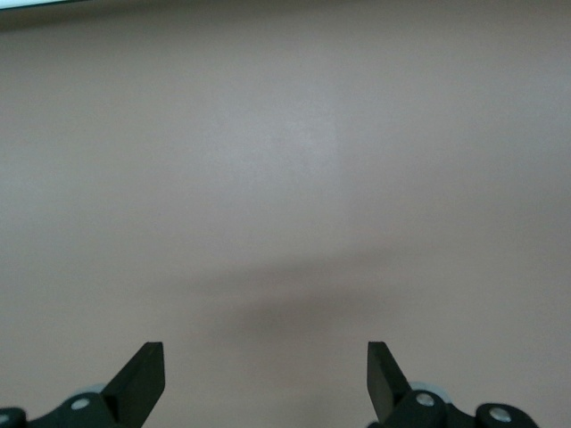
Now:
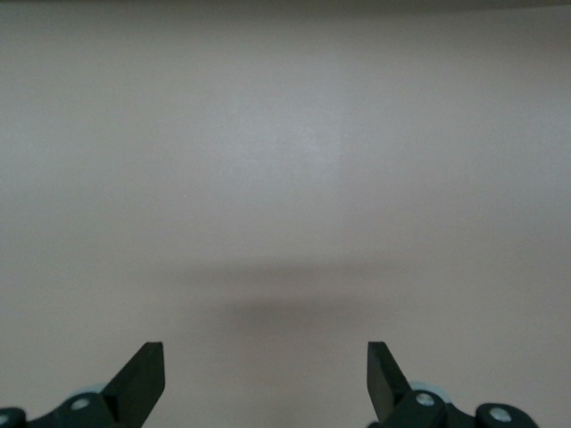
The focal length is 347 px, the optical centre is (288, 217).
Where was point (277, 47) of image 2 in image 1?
[260, 46]
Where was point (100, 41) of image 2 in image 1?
[82, 62]
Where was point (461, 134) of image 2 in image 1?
[457, 108]
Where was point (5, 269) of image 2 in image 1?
[17, 303]
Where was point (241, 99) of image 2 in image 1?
[231, 102]
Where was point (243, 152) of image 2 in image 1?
[239, 155]
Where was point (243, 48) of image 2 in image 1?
[226, 51]
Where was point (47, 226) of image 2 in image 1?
[54, 255]
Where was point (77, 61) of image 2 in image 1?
[62, 85]
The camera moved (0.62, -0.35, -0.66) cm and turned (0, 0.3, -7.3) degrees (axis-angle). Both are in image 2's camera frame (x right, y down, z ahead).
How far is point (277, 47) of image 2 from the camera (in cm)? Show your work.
Match in image 1: (260, 46)
Lens distortion: small
With the camera's turn undone = (260, 46) rotated by (0, -0.3, 7.3) degrees = (280, 44)
Disparity in x = 280 - 277 = 3 px, too small to triangulate
Estimated depth ≈ 58.0 cm
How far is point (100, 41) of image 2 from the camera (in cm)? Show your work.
Match in image 1: (82, 62)
Lens distortion: small
With the camera's turn undone = (82, 62) rotated by (0, -0.3, 7.3) degrees = (101, 36)
Disparity in y = 36 - 41 = -5 px, too small to triangulate
Estimated depth ≈ 58.3 cm
